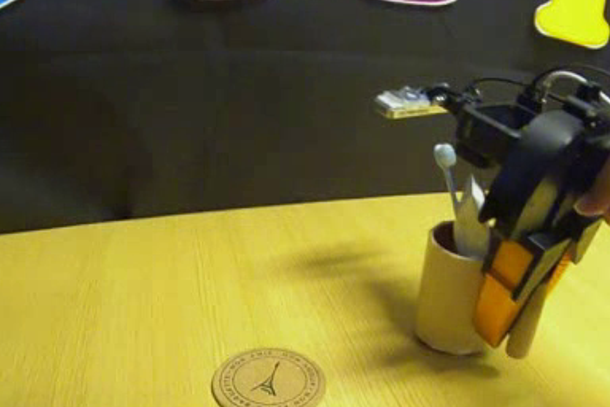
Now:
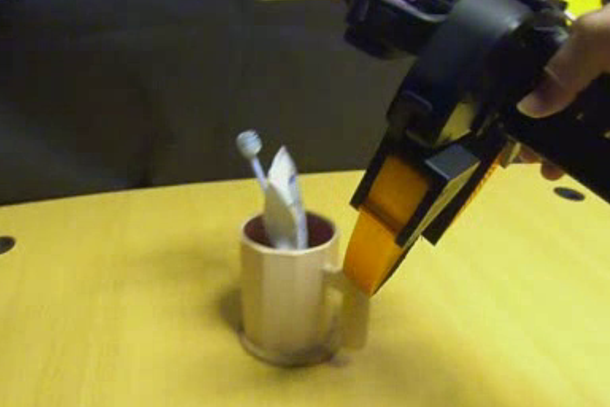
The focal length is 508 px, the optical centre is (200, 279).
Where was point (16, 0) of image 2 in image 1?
out of view
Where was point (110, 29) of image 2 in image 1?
[84, 52]
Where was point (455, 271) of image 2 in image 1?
hidden
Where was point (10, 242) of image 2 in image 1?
out of view
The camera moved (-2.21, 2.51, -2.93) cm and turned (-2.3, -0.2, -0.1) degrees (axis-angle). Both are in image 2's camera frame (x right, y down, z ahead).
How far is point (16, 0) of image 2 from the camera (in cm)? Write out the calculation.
In image 1: out of view, so can't triangulate
Estimated depth ≈ 47.2 cm
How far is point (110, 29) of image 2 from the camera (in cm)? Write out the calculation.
In image 1: (84, 52)
Lens distortion: too large to triangulate
Estimated depth ≈ 52.6 cm
